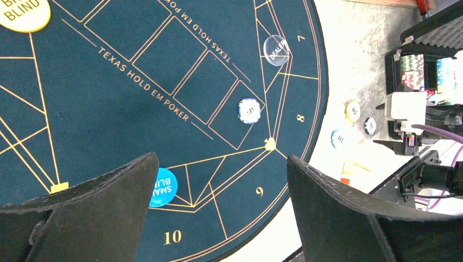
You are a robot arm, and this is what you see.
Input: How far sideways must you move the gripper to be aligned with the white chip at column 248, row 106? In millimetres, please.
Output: Right: 31 mm.
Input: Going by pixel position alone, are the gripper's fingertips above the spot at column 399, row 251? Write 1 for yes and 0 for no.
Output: 1.
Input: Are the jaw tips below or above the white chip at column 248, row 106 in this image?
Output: Below.
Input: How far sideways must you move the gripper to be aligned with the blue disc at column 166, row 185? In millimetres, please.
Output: Left: 78 mm.
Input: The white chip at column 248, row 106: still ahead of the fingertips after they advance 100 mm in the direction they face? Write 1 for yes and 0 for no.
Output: 1
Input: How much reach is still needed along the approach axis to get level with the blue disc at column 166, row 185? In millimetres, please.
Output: Around 56 mm.
